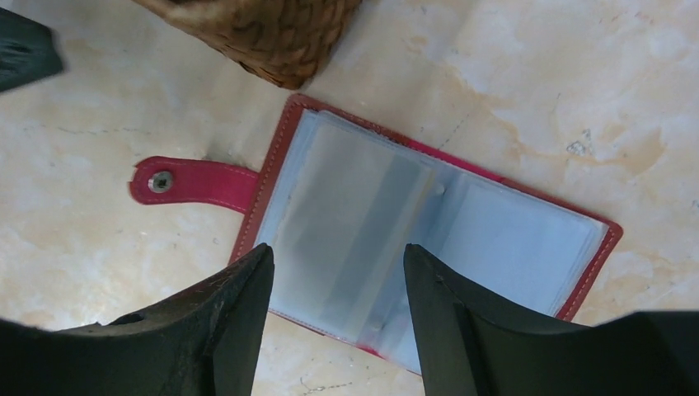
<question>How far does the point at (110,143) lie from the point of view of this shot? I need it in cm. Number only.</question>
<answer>17.7</answer>
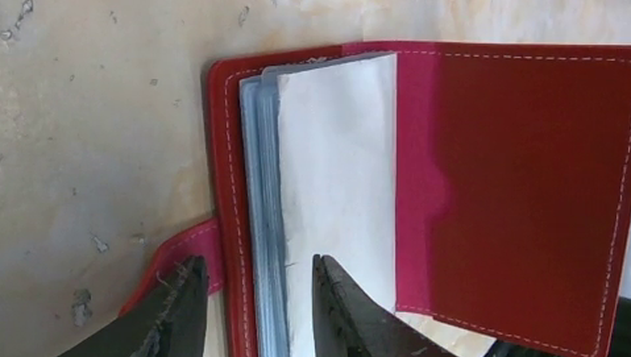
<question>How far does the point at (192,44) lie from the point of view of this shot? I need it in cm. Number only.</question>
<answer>14.1</answer>
